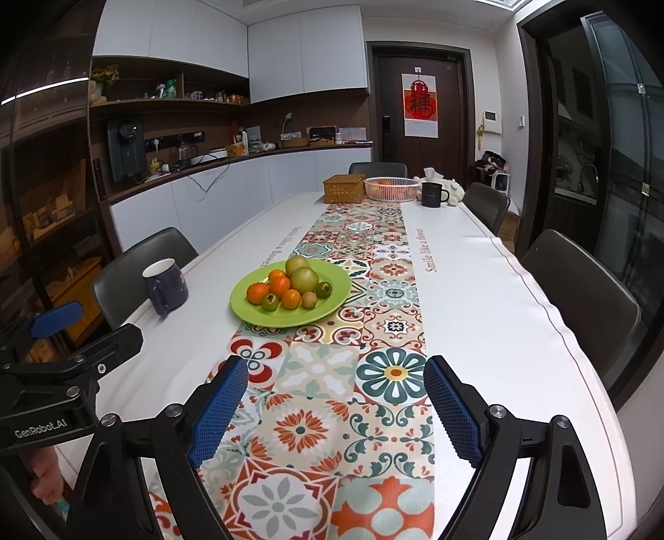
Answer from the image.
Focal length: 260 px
How far is the surface at (416, 419) located from the surface at (241, 229)?
Options: 161cm | 82cm | 42cm | 316cm
-> 82cm
What's the depth of the surface at (417, 143) in this frame?
Options: 121cm | 213cm | 375cm | 660cm
-> 213cm
is the surface at (382, 340) nearer to camera compared to the surface at (241, 229)
Options: Yes | No
-> Yes
Checking: how far is the surface at (416, 419) from my camera right now?
Options: 24cm | 43cm
-> 24cm
Guess how far the surface at (258, 204) is from the lens.
Options: 459cm | 192cm | 297cm | 124cm
-> 192cm
closer one? the surface at (347, 433) / the surface at (318, 328)
Options: the surface at (347, 433) | the surface at (318, 328)
-> the surface at (347, 433)
